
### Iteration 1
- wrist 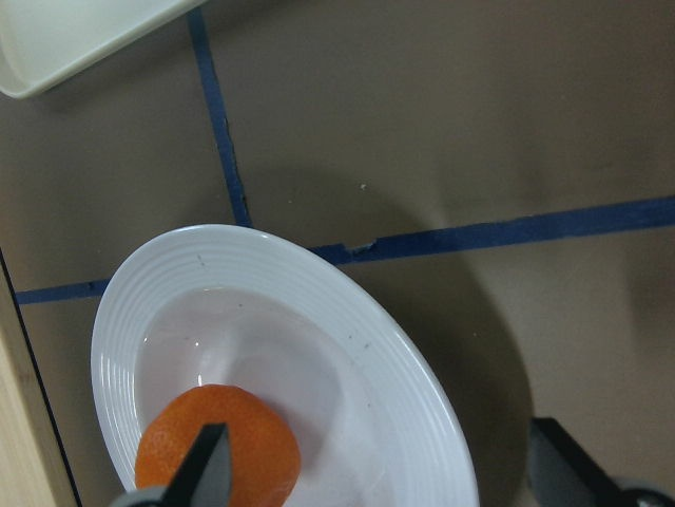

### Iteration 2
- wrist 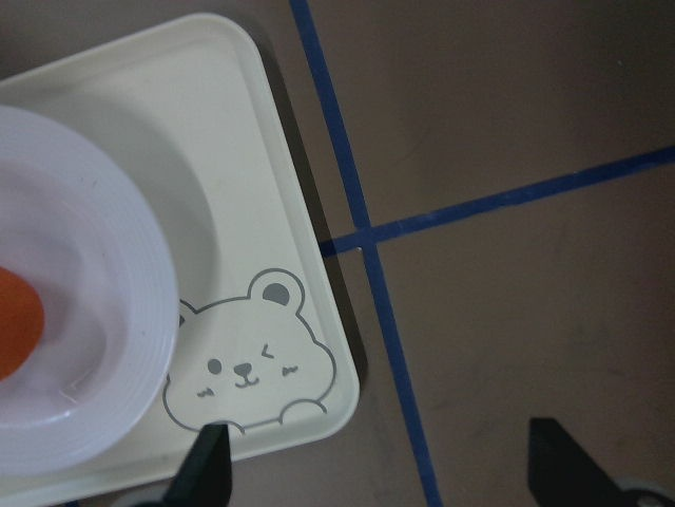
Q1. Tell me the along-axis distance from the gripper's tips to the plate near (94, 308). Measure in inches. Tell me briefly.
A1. Roughly 6.0 inches ahead of the tips.

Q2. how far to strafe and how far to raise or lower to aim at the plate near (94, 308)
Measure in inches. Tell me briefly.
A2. Go 6.6 inches to the left and 0.2 inches up.

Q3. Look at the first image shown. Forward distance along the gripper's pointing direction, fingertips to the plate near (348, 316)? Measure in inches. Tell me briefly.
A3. Estimated 1.4 inches.

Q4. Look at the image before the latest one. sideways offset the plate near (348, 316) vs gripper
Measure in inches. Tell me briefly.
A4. Roughly 0.3 inches to the left.

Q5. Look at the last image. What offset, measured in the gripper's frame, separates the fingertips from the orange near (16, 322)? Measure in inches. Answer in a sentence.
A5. The orange near (16, 322) is 8.0 inches to the left, 0.1 inches up and 5.1 inches forward.

